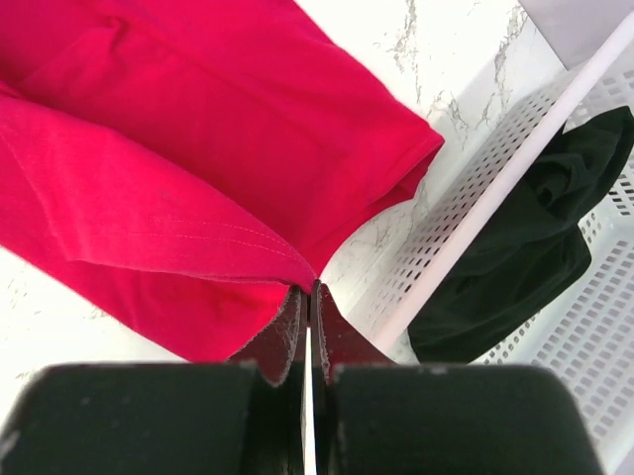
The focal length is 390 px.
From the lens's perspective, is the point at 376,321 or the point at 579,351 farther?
the point at 579,351

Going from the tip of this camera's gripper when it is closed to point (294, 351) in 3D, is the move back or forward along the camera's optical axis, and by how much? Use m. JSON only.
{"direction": "back", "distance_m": 0.064}

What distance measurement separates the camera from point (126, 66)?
0.811 feet

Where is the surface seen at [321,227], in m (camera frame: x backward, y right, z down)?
(-0.306, 0.005, -0.009)

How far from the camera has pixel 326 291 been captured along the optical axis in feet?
0.44

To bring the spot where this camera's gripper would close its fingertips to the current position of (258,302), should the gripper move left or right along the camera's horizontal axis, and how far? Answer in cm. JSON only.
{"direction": "left", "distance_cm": 4.1}

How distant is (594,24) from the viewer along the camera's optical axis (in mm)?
315

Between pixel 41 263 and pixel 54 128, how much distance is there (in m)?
0.09

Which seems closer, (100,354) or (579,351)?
(100,354)

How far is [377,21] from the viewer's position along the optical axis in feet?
0.98

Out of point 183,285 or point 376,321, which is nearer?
point 376,321

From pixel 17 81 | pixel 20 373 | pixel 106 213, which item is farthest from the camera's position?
pixel 20 373

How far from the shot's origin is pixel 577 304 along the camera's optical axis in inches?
15.69

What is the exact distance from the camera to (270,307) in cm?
29.2

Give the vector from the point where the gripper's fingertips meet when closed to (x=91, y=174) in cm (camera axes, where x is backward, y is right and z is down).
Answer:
(-6.6, -12.3, -5.6)

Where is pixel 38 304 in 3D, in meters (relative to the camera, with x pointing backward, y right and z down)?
(-0.256, -0.185, 0.044)

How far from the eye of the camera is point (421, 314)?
30.3 cm

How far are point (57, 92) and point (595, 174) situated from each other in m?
0.34

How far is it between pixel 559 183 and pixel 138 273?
271mm

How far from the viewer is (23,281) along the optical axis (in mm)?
252

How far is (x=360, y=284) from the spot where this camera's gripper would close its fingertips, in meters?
0.19

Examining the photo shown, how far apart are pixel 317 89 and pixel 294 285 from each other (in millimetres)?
195

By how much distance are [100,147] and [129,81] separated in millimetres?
58

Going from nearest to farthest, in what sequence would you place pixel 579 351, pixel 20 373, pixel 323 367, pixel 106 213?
pixel 323 367
pixel 106 213
pixel 20 373
pixel 579 351

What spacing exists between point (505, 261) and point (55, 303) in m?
0.33

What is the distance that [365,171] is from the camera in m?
0.30

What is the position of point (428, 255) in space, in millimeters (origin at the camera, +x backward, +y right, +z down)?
(-261, 76, 12)
